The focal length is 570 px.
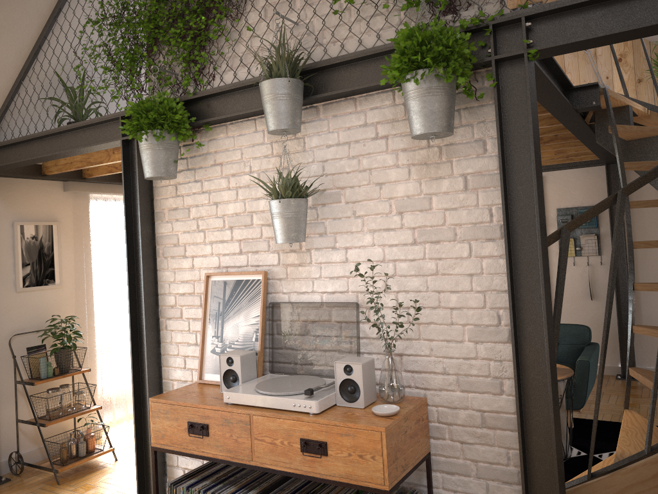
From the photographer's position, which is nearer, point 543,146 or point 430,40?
point 430,40

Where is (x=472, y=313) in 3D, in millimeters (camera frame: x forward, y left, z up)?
(2409, -608, -384)

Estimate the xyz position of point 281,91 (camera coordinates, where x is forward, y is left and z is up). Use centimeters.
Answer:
(260, 22, 60)

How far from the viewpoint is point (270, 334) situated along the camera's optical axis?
9.54 ft

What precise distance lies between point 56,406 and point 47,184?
1.88 m

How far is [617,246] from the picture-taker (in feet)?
7.51

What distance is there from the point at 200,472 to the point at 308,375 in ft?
2.46

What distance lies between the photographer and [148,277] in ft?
11.0

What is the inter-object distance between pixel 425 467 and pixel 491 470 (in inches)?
11.5

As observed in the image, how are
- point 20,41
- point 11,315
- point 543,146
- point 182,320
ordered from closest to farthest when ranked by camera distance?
point 182,320
point 20,41
point 11,315
point 543,146

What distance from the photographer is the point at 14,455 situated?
457 centimetres

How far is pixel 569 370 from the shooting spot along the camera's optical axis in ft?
13.9

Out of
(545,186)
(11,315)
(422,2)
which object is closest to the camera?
(422,2)

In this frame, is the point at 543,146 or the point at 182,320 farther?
the point at 543,146

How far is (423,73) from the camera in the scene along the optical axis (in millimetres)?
2193

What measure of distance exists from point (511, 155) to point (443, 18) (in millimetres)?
678

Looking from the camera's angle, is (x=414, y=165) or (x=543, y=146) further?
(x=543, y=146)

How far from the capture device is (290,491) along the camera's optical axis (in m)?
2.56

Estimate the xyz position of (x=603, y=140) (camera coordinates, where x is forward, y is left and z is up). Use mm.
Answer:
(3775, -1822, 545)

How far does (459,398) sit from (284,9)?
206cm

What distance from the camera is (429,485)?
2.46 metres

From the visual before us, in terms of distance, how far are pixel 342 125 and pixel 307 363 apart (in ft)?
3.83

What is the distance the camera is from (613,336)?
6.38m
